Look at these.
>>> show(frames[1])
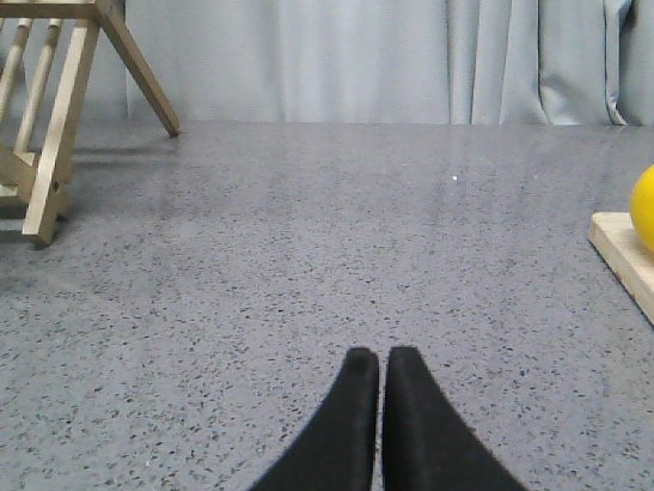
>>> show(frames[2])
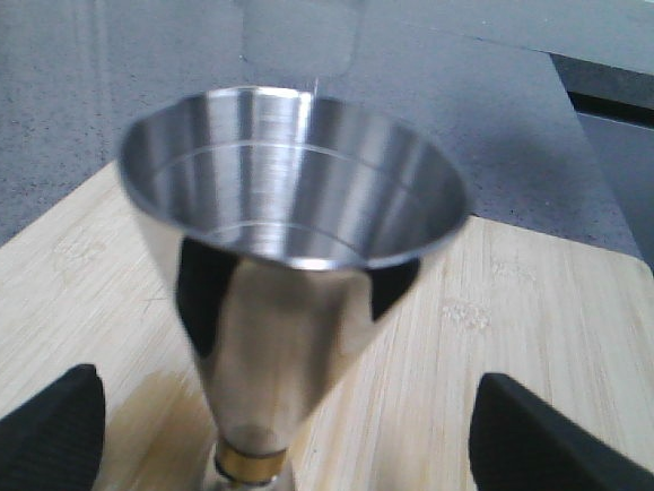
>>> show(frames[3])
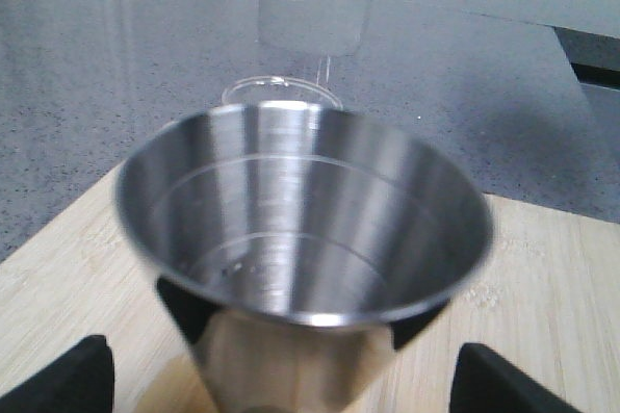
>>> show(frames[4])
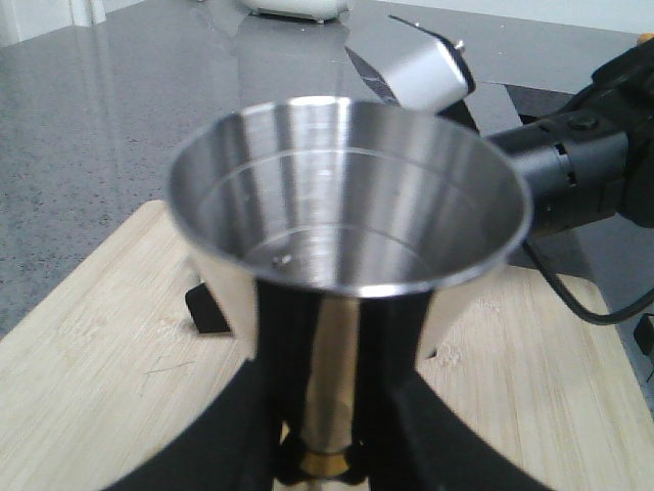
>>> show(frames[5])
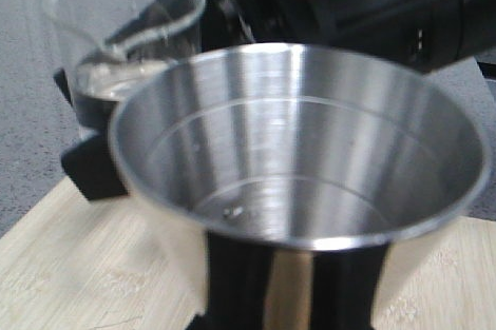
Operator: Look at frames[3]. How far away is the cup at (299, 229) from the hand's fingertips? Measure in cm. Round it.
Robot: 4 centimeters
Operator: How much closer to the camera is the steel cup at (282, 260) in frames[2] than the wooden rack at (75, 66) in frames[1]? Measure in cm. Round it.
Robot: 36 centimeters
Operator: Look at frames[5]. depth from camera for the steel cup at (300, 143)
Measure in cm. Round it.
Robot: 9 centimeters
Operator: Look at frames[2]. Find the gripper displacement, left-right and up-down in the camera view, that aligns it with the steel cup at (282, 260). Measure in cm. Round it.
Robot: 0 centimeters to the left, then 5 centimeters up
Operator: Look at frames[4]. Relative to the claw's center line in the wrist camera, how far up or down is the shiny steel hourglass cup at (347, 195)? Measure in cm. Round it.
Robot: 5 centimeters up
